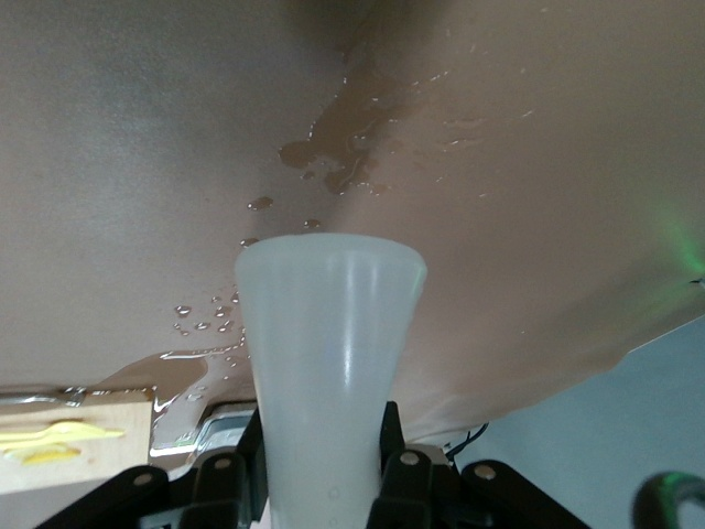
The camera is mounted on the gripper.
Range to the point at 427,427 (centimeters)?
100.2
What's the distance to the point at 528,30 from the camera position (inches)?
7.8
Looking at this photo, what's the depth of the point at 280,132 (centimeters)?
21.7
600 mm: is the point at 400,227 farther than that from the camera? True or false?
false
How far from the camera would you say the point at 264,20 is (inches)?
6.7
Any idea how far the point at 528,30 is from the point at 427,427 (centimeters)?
94.6
